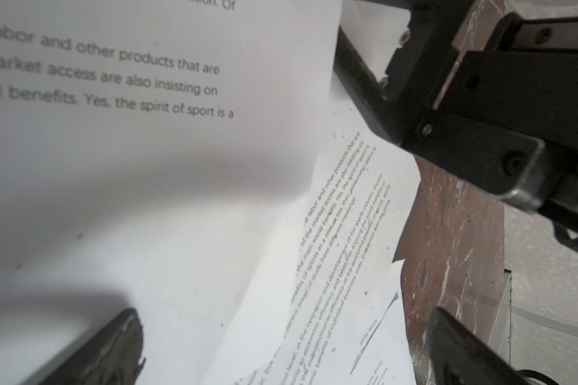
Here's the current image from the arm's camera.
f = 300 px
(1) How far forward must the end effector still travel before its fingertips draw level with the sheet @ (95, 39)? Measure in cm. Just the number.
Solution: 2.7
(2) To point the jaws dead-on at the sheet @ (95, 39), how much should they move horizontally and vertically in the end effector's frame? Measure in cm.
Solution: left: 5.1, then up: 7.7
